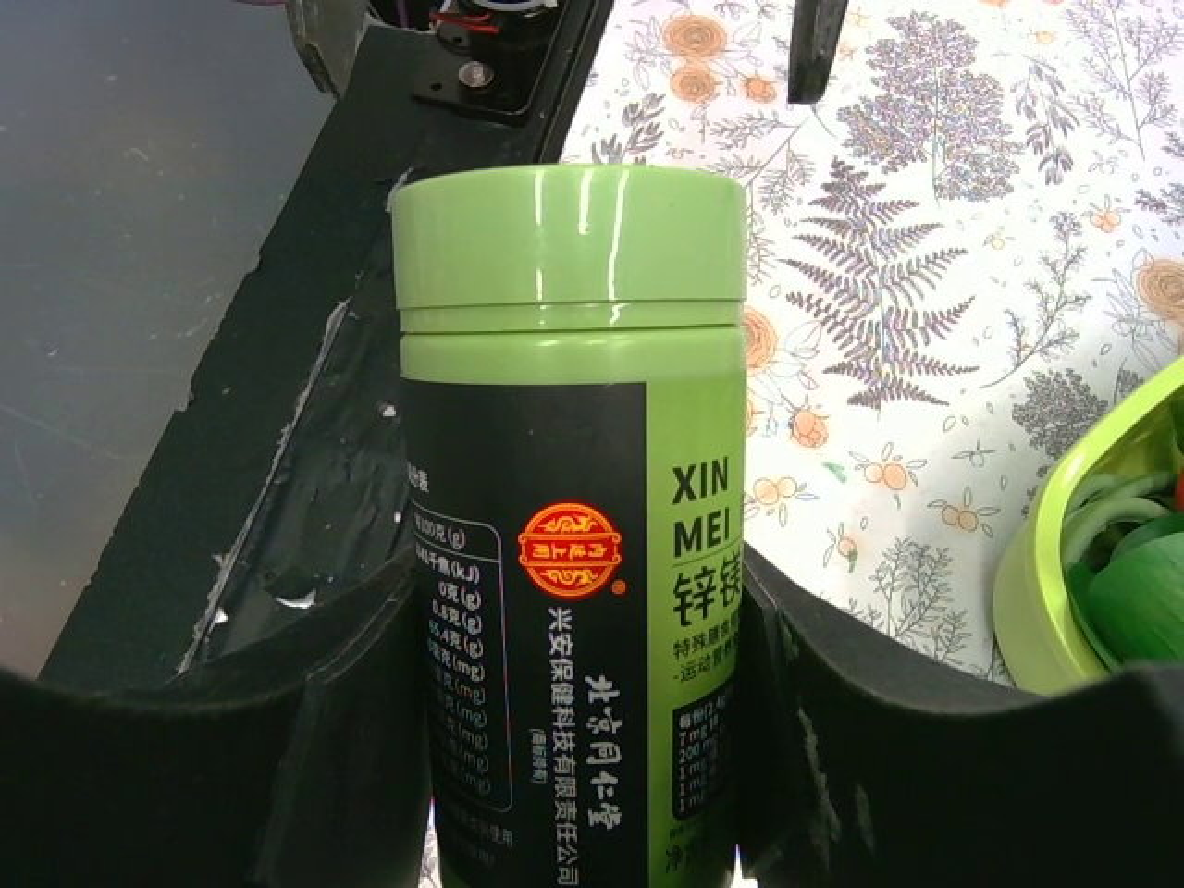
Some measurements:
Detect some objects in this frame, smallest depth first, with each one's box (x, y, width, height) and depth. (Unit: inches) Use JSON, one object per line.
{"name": "green vegetable", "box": [1071, 535, 113, 127], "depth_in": 8.3}
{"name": "green vegetable", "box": [1064, 564, 57, 108], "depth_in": 9.2}
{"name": "green bowl", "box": [993, 359, 191, 335], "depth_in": 9.7}
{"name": "green vegetable", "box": [1062, 496, 109, 68], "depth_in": 10.2}
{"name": "green vegetable", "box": [1104, 472, 73, 28], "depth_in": 11.0}

